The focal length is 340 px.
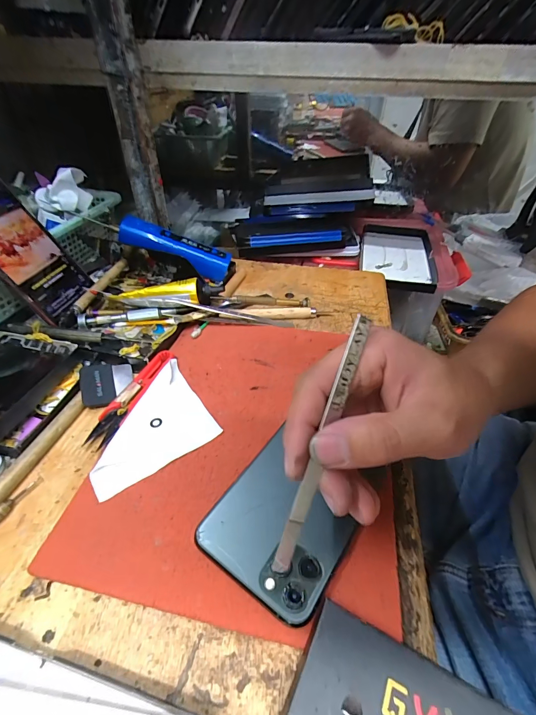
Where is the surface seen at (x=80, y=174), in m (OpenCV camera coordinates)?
(-0.204, -0.199, 0.370)

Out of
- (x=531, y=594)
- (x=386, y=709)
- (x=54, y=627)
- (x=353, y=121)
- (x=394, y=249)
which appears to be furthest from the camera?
(x=353, y=121)

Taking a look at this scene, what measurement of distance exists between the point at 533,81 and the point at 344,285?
0.242 m

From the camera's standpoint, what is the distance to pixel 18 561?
0.636 feet

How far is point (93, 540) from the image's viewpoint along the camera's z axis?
198 millimetres

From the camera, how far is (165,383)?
0.940 feet

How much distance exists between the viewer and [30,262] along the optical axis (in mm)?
318

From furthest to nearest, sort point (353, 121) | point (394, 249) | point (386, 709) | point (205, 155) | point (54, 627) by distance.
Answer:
point (353, 121) > point (205, 155) > point (394, 249) > point (54, 627) > point (386, 709)

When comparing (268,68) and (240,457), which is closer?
(240,457)

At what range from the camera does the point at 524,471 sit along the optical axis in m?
0.311

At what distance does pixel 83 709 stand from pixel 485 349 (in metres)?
0.292

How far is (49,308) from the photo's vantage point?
1.065ft

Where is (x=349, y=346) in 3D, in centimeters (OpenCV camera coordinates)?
(4.0, -0.5, 16.7)

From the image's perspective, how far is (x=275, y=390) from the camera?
0.938ft

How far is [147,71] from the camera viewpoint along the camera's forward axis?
1.103 feet

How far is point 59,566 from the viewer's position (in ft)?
0.619

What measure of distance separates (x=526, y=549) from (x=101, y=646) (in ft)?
1.096

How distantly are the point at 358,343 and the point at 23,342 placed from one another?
0.292m

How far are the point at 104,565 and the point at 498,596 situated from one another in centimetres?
32.9

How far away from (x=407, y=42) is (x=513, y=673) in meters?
0.550

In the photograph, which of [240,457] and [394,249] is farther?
[394,249]

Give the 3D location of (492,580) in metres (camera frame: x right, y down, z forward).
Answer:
(0.205, 0.204, 0.310)

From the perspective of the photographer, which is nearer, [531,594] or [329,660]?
[329,660]
